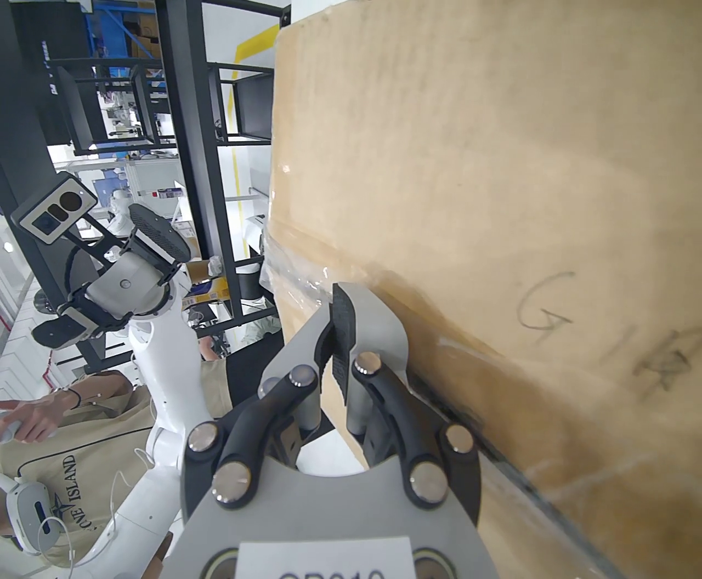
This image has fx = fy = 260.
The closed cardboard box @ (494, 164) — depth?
2.5 inches
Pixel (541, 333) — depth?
2.5 inches
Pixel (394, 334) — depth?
3.6 inches
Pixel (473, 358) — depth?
3.3 inches
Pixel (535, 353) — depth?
2.6 inches
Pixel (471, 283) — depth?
3.0 inches
